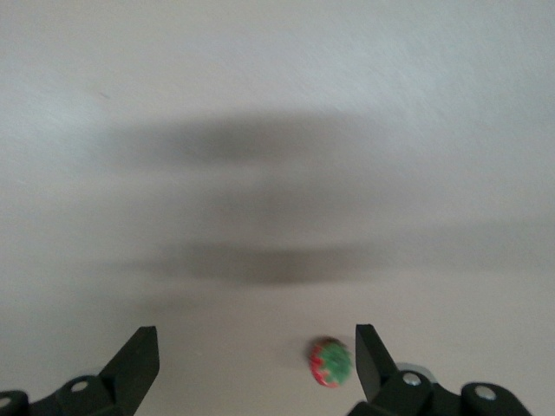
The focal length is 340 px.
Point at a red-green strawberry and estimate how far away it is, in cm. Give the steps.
Location: (330, 357)
Endpoints: (330, 339), (330, 386)
Size in the image = 386 − 339 = 47 px
True size ≈ 3.4 cm
Distance = focal length × true size ÷ size in the image = 340 × 3.4 ÷ 47 = 24.6 cm
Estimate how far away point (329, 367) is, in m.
0.248
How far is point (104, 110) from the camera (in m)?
0.233
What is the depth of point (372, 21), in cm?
20.0
